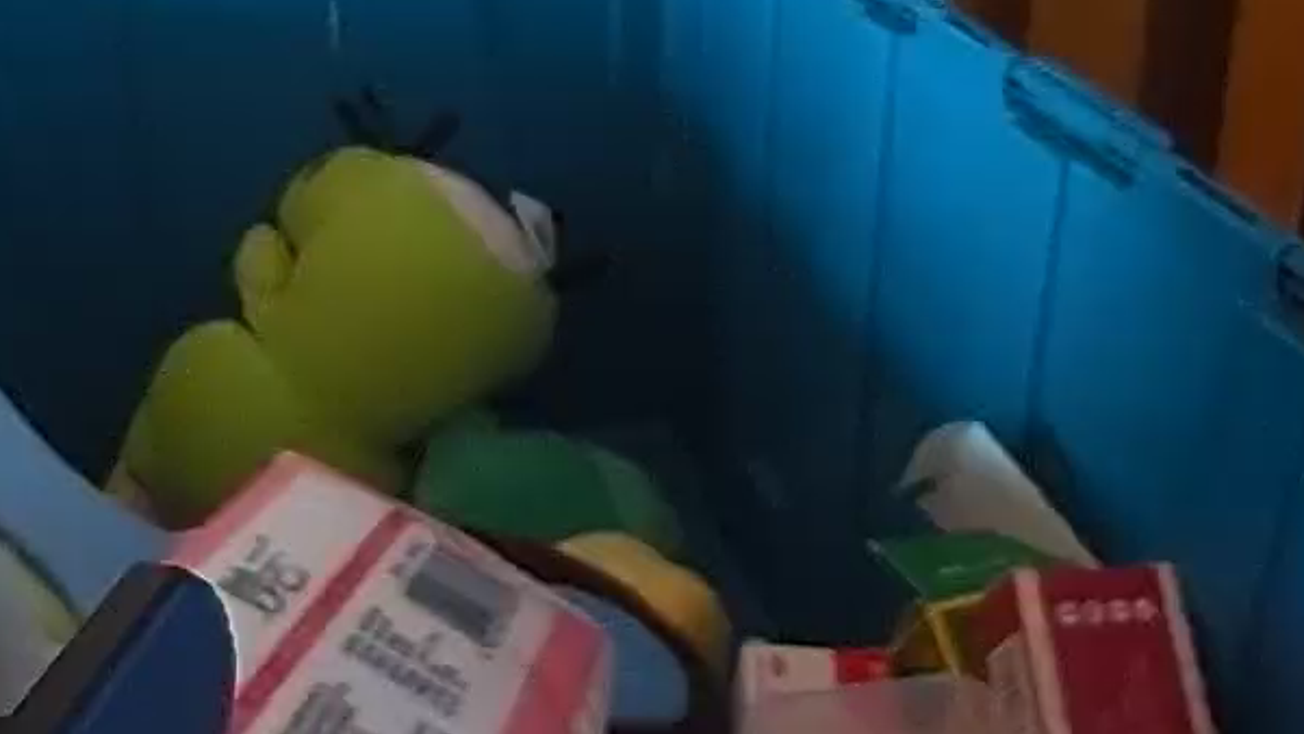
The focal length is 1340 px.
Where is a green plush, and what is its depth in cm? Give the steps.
Pixel: (491, 481)
Edges: (422, 458), (679, 523)
Span in pixels = sqrt((679 - 422)**2 + (523 - 458)**2) = 265 px
True span ~ 11.0 cm
Distance = focal length * true span / span in pixels = 1340 * 11.0 / 265 = 55.6 cm
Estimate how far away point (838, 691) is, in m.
0.29
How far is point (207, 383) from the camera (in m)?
0.52
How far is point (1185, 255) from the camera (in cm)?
29.6
